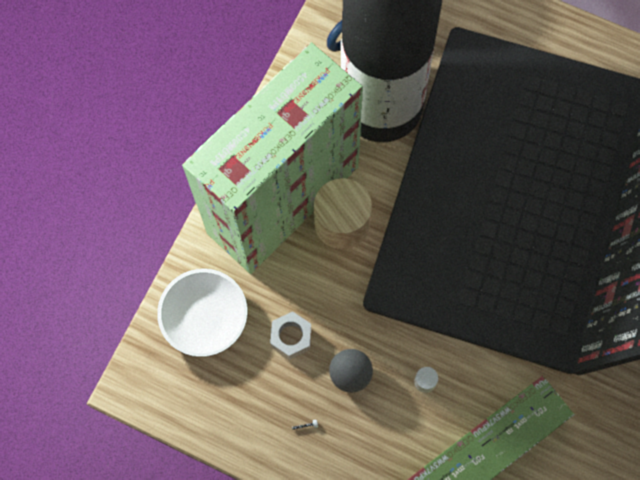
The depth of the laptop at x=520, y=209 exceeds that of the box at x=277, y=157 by 18.4 cm.
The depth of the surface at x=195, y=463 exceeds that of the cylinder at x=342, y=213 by 58.9 cm.
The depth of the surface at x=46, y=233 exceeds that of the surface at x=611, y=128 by 63.0 cm.
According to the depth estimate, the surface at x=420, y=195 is 118.8 cm from the camera.
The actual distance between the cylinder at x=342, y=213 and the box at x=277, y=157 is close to 15.9 cm.
